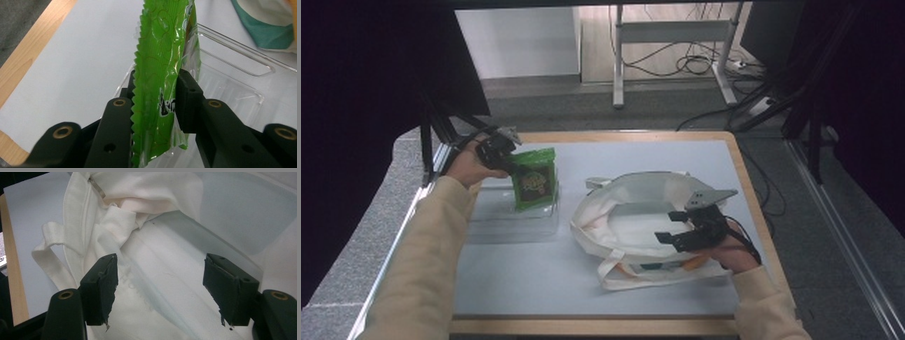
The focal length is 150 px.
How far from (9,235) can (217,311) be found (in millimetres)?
385

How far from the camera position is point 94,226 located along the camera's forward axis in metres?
0.210

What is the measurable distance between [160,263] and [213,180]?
0.124 metres

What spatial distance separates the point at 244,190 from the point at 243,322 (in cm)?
14.7

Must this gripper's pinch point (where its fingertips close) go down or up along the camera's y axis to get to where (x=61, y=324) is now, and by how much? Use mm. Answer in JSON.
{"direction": "down", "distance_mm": 17}

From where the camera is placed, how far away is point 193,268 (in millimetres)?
207

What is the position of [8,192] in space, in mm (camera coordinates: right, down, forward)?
(-349, -159, 378)

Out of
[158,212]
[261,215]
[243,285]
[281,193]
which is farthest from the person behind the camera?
[158,212]

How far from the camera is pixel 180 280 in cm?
19.9

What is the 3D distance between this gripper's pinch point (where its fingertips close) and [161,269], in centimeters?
10.0

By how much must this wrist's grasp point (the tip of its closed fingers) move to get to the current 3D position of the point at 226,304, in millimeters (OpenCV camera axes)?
(31, 19, -35)

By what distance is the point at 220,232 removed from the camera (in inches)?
7.95

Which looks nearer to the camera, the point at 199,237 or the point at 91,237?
the point at 91,237

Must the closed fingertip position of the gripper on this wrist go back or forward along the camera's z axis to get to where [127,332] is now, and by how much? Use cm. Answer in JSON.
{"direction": "forward", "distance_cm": 2.8}

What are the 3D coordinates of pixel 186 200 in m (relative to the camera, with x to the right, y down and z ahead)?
(0.053, -0.077, 0.209)

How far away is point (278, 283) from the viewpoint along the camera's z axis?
151 mm

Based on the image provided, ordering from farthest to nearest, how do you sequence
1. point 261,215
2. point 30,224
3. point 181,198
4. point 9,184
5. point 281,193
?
point 9,184 > point 30,224 > point 181,198 > point 261,215 > point 281,193

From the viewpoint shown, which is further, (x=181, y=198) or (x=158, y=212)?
(x=158, y=212)

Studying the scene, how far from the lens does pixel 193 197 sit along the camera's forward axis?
20.4cm

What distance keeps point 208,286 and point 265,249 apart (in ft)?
0.423

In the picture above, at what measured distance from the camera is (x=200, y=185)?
0.640 feet

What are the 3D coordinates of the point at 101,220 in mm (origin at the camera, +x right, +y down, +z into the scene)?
(-68, -51, 222)

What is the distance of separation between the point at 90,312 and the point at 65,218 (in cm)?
13.0

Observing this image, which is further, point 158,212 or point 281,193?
point 158,212

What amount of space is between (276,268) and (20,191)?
527 mm

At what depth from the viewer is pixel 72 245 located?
153mm

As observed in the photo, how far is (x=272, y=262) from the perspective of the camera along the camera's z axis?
164 mm
